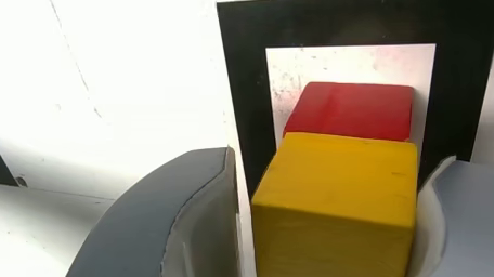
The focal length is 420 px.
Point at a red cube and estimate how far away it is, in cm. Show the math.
Pixel: (353, 110)
Opposite edges: (294, 107), (412, 113)
Apparent span = √((412 - 294)² + (113 - 107)²) = 118 px
True span ≈ 4.0 cm
Depth = focal length × true span / apparent span = 420 × 4.0 / 118 = 14.2 cm
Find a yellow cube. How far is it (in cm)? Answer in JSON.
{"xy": [337, 221], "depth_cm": 10.0}
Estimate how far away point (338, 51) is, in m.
0.158
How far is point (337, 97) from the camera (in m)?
0.156
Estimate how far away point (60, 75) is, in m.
0.213
